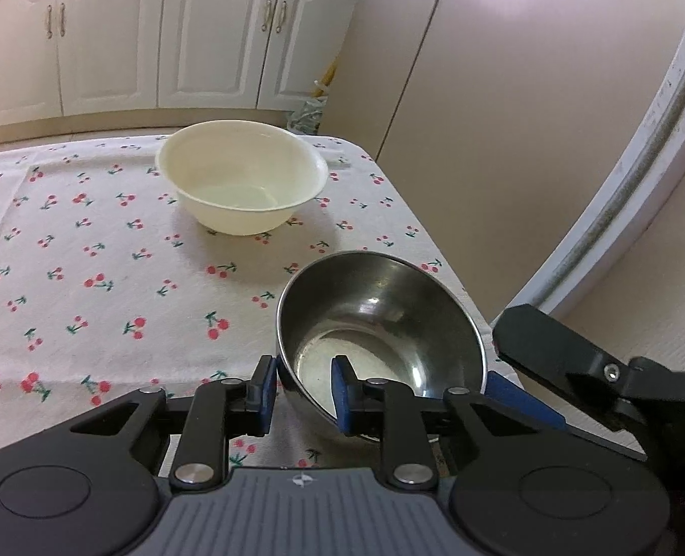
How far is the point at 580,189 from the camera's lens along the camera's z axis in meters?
0.330

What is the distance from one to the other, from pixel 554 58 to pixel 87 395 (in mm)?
505

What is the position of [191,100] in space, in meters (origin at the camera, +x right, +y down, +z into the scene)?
(-0.511, -0.616, 1.129)

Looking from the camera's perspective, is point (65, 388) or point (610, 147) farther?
point (610, 147)

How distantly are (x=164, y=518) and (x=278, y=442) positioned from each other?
0.103 metres

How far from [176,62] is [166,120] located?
22.6cm

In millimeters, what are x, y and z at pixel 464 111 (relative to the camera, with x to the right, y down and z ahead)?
(183, -245, 504)

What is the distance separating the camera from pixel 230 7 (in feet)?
3.045

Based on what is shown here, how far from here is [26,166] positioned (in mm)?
204

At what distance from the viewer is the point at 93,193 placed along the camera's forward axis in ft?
0.681

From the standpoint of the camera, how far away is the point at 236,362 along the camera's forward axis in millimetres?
165

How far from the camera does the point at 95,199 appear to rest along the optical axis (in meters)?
0.204

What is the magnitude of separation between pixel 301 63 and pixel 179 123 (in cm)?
48.3

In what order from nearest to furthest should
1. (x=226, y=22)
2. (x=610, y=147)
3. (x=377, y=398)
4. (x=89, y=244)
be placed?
(x=377, y=398)
(x=89, y=244)
(x=610, y=147)
(x=226, y=22)

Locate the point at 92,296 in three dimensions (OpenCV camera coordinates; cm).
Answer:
(-12.5, 0.9, 16.1)

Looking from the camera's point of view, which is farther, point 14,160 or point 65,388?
point 14,160

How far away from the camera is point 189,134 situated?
224 millimetres

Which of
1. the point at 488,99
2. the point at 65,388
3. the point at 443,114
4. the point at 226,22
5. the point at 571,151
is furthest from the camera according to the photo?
the point at 226,22

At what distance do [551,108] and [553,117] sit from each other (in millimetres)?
11

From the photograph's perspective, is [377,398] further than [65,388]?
No

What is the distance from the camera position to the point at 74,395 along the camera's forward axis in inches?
4.95

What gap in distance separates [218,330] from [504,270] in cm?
39.3

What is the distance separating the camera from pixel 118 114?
3.423 ft
